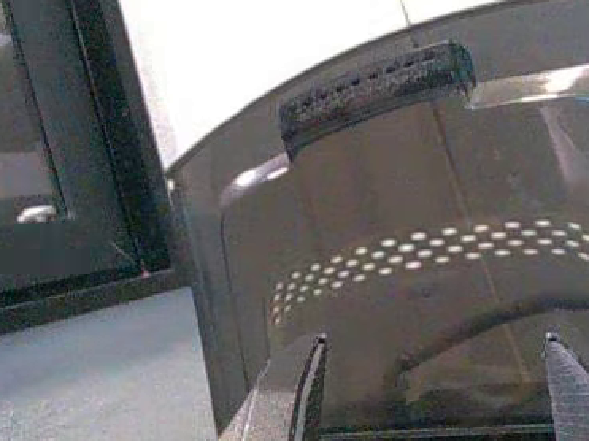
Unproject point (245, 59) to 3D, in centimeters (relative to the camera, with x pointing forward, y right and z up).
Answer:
(73.2, -5.2, 17.6)

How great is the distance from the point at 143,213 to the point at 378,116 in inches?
15.06

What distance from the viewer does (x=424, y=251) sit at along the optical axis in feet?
1.44

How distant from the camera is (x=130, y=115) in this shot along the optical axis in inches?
29.56

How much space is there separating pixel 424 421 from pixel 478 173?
7.61 inches

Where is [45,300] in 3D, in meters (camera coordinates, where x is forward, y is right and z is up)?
(0.624, -0.229, -0.076)

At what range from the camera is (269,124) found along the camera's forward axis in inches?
19.43

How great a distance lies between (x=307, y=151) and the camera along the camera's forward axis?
47.5 centimetres

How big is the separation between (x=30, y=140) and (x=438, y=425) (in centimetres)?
49.4

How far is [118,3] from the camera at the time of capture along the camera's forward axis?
771 mm

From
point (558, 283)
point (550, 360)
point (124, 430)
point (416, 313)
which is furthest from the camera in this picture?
point (124, 430)

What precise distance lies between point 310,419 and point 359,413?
0.43 meters

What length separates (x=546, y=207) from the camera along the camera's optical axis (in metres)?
0.39

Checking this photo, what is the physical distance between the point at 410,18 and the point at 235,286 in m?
0.30

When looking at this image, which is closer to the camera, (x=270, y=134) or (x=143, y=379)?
(x=270, y=134)

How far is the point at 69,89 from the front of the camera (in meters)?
0.73

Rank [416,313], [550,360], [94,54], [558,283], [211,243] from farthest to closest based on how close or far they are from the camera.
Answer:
[94,54]
[211,243]
[416,313]
[558,283]
[550,360]

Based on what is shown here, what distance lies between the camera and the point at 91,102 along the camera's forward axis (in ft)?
2.46

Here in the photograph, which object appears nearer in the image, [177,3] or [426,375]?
[426,375]

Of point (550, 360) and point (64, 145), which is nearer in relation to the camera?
point (550, 360)

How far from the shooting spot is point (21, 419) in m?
0.58

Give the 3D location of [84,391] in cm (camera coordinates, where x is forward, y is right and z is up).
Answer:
(62.9, -19.8, -16.3)

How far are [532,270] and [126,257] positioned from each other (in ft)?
1.53
